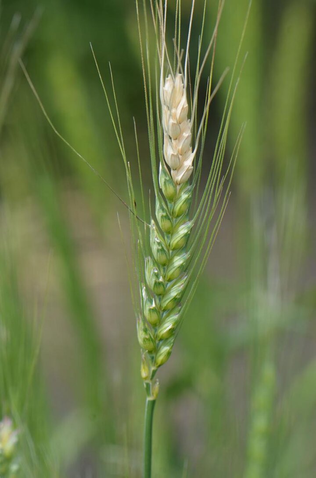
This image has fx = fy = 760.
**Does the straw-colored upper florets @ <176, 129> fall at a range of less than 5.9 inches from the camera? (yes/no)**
No.

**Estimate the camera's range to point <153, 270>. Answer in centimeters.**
Somewhere near 21.7 centimeters.

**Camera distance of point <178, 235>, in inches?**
8.3 inches.

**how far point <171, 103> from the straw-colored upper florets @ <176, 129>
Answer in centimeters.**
0.7 centimeters

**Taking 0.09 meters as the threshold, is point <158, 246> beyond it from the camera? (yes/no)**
Yes.

